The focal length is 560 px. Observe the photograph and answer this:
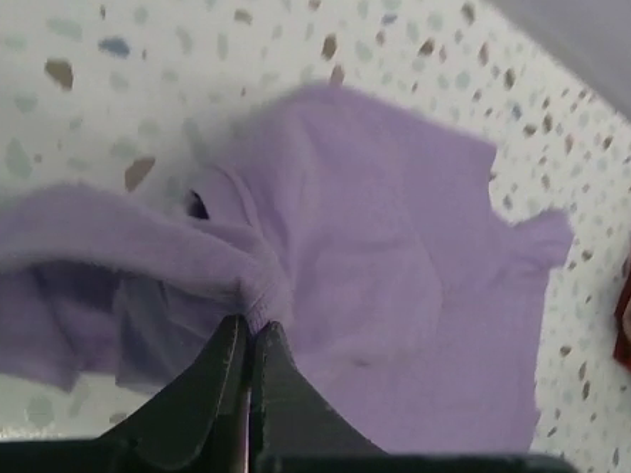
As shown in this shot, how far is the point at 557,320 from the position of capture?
0.59m

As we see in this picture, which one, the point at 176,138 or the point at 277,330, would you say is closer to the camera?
the point at 277,330

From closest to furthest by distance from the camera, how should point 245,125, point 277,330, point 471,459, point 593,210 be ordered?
1. point 471,459
2. point 277,330
3. point 245,125
4. point 593,210

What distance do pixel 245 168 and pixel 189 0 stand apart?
0.12 meters

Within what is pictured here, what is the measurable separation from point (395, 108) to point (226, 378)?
1.302 feet

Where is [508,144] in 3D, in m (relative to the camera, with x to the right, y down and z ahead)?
(0.186, -0.090, 0.547)

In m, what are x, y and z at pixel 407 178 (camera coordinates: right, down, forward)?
(0.075, -0.048, 0.465)

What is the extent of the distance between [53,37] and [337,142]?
7.83 inches

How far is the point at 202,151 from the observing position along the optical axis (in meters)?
0.37

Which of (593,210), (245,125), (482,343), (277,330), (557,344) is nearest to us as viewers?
(277,330)

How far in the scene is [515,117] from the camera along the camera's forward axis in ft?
1.82

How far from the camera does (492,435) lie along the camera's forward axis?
0.52 meters

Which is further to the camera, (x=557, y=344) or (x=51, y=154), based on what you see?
(x=557, y=344)

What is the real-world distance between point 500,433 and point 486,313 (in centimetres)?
11.6

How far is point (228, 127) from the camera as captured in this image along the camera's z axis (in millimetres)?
381

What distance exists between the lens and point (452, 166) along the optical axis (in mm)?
499

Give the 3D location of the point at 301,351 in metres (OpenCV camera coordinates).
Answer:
(-0.010, 0.078, 0.375)

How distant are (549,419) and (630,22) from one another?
409 mm

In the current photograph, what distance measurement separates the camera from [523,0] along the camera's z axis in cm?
56.0

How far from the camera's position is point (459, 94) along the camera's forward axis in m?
0.51

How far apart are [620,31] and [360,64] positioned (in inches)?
12.42

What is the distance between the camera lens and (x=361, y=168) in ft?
1.38

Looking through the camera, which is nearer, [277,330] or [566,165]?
[277,330]
